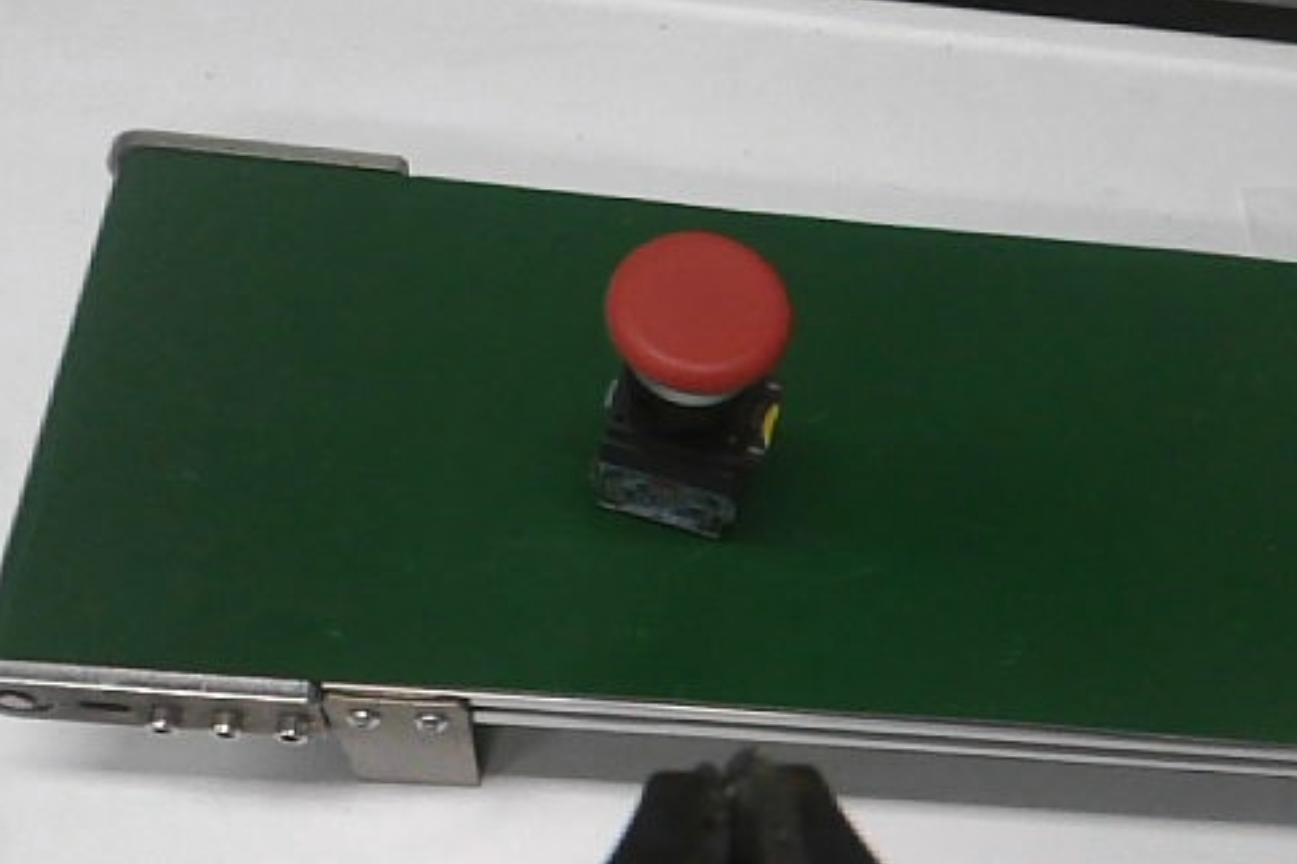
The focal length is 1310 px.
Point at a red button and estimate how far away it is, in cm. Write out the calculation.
Position in the image: (696, 306)
Edges: (609, 285), (788, 340)
Size in the image = sqrt((788 - 609)^2 + (340 - 285)^2) = 187 px
Actual size ≈ 3.8 cm
Distance = focal length * actual size / size in the image = 1310 * 3.8 / 187 = 26.6 cm
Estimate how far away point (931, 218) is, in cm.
46.8
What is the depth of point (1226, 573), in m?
0.338
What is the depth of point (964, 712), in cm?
31.4
